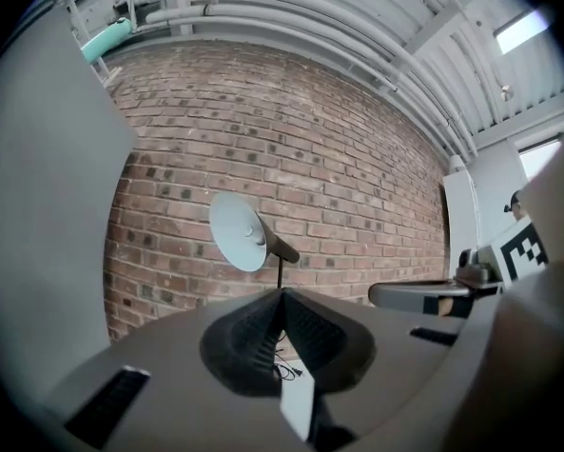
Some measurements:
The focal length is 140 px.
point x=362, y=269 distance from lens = 575 mm
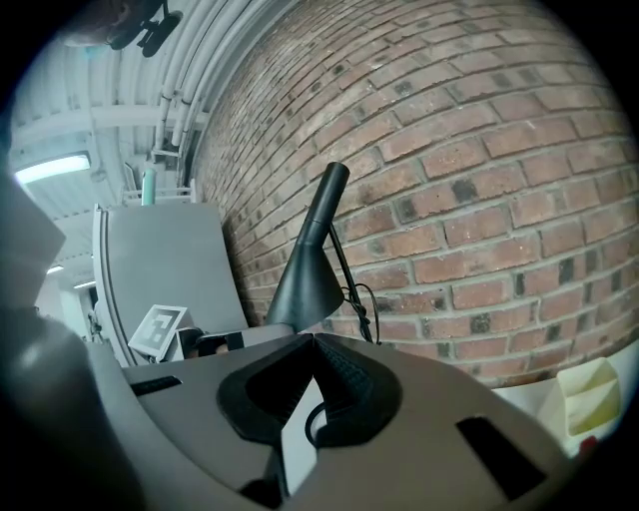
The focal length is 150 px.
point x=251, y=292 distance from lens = 674 mm
